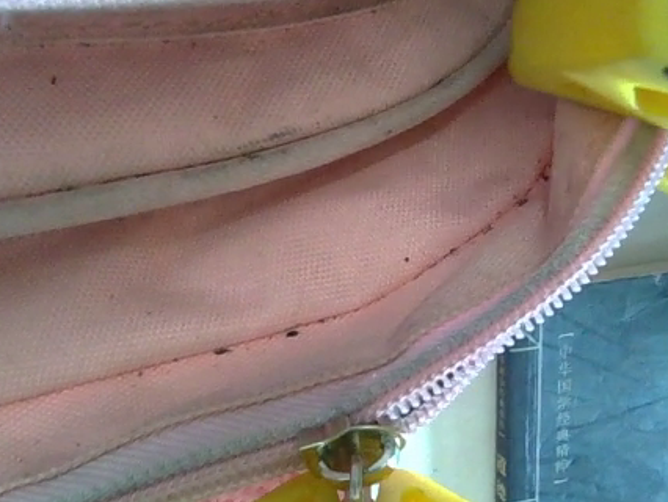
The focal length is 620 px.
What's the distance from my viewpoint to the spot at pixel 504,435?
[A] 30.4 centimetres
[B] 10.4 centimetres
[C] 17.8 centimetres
C
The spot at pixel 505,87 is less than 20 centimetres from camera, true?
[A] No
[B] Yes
B
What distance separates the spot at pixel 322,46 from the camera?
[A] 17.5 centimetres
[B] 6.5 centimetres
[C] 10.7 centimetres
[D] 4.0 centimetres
C
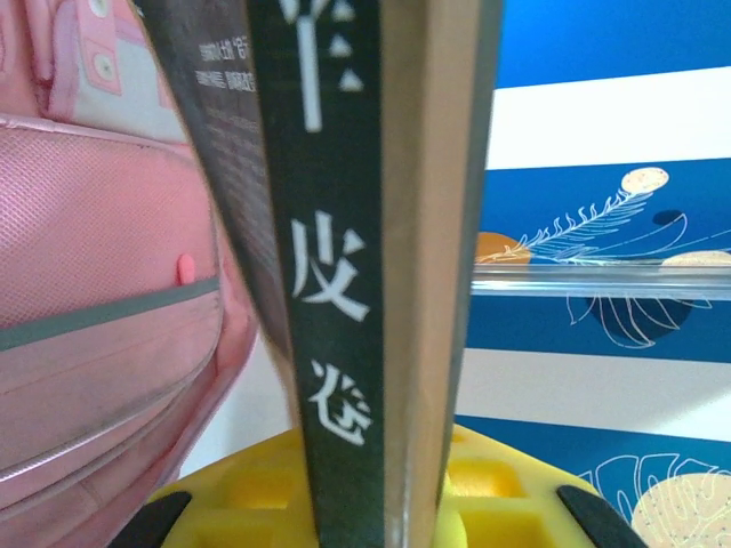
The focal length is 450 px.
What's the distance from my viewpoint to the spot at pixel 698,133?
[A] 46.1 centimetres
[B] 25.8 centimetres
A
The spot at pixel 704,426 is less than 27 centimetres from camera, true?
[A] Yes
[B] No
B
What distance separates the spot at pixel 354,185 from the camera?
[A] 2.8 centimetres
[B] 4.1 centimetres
B
